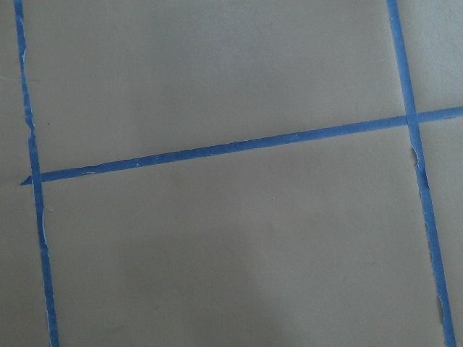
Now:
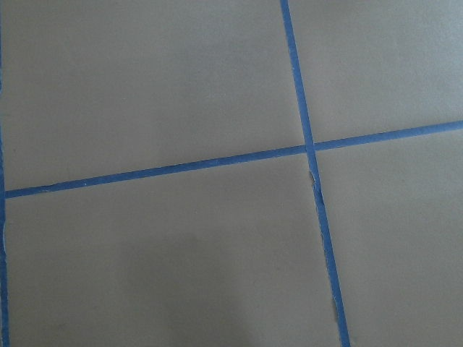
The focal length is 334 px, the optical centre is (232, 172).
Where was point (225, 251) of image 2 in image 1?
[309, 243]
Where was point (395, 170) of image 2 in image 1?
out of view
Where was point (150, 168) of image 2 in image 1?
[216, 144]
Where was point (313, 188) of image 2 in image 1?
[416, 168]
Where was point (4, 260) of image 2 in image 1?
[46, 254]
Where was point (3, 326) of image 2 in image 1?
[51, 329]
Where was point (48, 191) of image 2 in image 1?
[93, 173]
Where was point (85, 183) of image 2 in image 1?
[137, 164]
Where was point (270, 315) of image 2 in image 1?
[363, 316]
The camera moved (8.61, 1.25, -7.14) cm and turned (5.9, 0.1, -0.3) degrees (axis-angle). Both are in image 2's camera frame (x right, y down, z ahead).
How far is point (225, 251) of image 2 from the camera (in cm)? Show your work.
Same point in image 1: (309, 243)
Lens distortion: small
With the camera's turn undone = (309, 243) rotated by (-5.9, -0.1, 0.3) degrees = (310, 280)
Parallax in x = 310 - 225 = 85 px
Pixels from centre = 310 - 232 = 78 px
Depth = (focal length * move right - pixels from centre * move ahead) / parallax = (334 * 8.61 - 78 * (-7.14)) / 85 = (2875.74 - (-556.92)) / 85 = 3432.66 / 85 = 40.4 cm
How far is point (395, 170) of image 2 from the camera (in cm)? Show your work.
Same point in image 1: out of view, so can't triangulate
Depth ~ 40.4 cm
